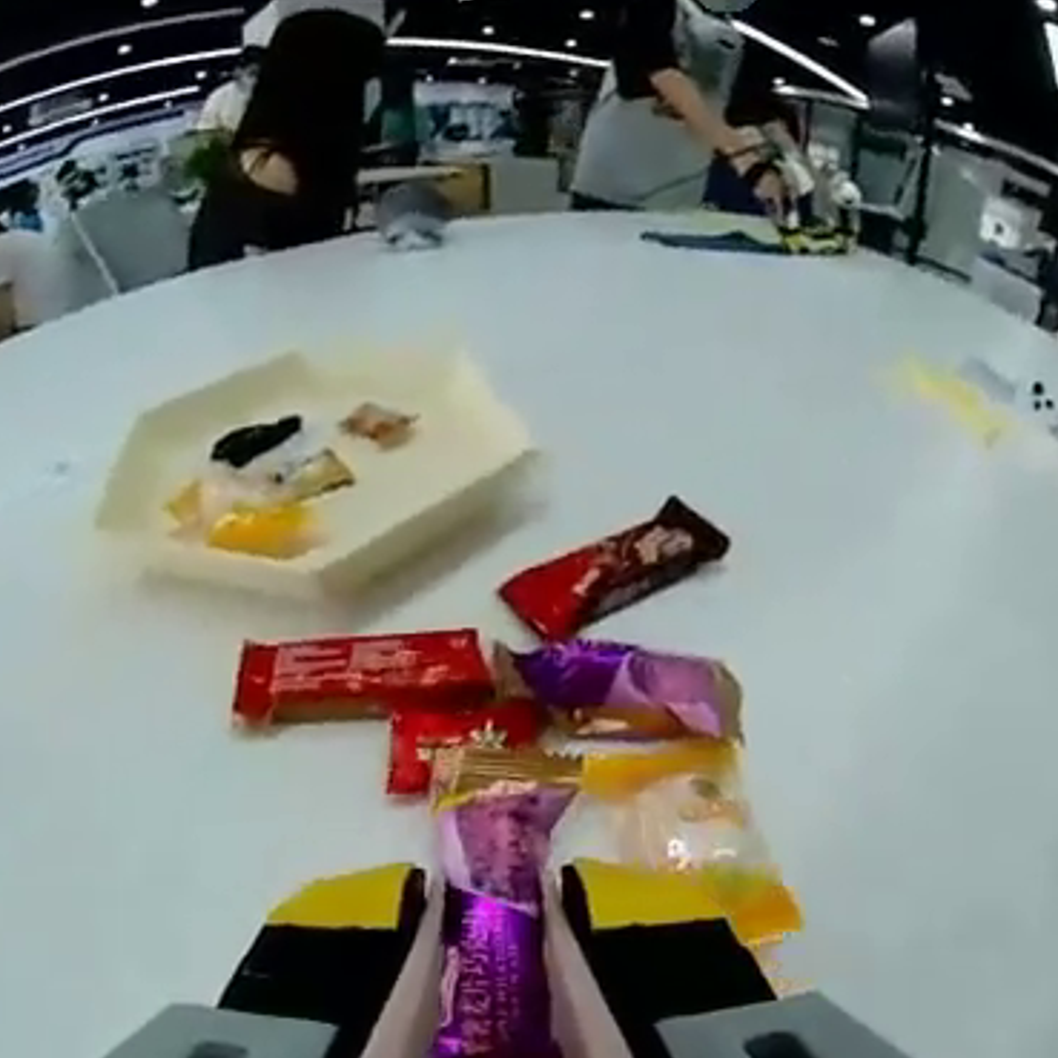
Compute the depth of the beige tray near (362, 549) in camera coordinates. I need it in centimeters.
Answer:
Approximately 20.9 centimeters.
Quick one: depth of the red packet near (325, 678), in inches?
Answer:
Depth: 7.5 inches.
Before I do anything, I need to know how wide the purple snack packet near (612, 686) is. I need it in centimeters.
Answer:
The purple snack packet near (612, 686): about 2.9 centimeters.
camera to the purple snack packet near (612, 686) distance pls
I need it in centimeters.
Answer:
It's about 18.0 centimeters away.
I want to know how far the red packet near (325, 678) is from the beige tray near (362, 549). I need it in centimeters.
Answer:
It comes to 4.7 centimeters.
